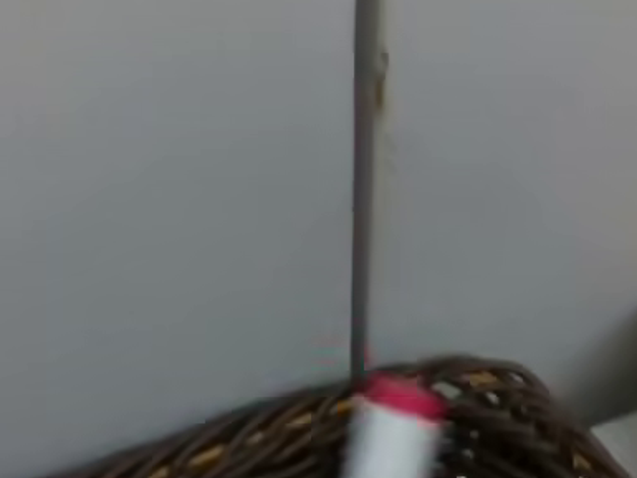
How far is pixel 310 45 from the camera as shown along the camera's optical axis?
210 mm

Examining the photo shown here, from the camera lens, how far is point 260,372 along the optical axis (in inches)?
10.53

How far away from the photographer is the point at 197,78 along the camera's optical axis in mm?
203

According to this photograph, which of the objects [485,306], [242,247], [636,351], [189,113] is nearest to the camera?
[189,113]

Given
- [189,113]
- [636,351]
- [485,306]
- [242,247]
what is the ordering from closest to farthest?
[189,113]
[242,247]
[485,306]
[636,351]

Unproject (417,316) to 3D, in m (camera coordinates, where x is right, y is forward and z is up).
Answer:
(0.028, 0.278, -0.022)

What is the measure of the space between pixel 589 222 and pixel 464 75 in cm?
7.4

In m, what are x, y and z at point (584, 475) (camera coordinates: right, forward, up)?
(0.064, 0.238, -0.057)

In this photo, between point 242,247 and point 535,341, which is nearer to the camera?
point 242,247

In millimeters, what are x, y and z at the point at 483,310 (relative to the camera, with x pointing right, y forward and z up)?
(48, 288, -21)

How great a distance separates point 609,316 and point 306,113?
149 mm

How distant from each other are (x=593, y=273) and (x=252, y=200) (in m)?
0.122

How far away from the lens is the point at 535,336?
30.9 centimetres

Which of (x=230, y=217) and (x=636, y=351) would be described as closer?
(x=230, y=217)

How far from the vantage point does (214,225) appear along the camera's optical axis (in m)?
0.227

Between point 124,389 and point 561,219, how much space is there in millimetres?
124

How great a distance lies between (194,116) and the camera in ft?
0.680

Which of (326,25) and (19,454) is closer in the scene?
(326,25)

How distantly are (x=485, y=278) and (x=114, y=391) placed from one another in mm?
104

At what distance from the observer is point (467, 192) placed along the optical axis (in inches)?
9.90

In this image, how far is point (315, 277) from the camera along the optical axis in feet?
0.832

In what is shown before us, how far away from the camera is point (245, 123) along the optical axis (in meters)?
0.212

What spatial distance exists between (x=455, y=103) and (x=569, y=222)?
2.54 inches
